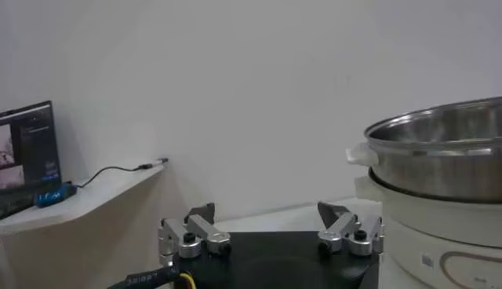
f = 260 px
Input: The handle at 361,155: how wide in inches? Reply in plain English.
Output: The estimated width of the handle at 361,155 is 1.9 inches.
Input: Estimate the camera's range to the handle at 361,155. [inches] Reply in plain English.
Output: The depth of the handle at 361,155 is 16.2 inches.
